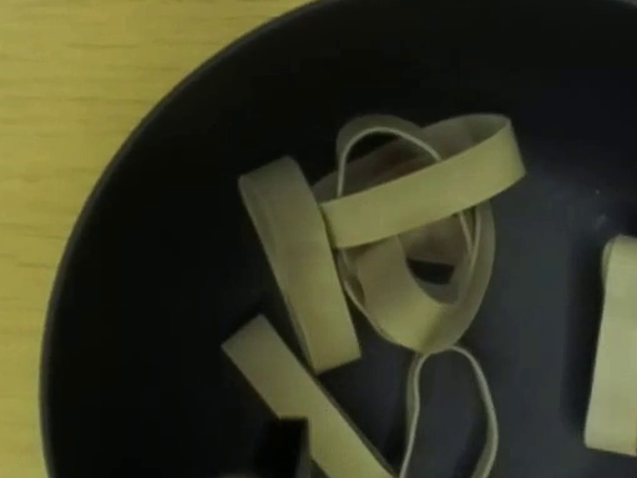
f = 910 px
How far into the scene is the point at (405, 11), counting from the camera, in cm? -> About 18.2cm.
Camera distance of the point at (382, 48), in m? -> About 0.195m.
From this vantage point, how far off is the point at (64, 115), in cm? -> About 25.0cm.
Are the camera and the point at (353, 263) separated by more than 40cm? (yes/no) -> No.
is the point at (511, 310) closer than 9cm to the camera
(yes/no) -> No.
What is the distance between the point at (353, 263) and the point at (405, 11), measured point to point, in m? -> About 0.066m.
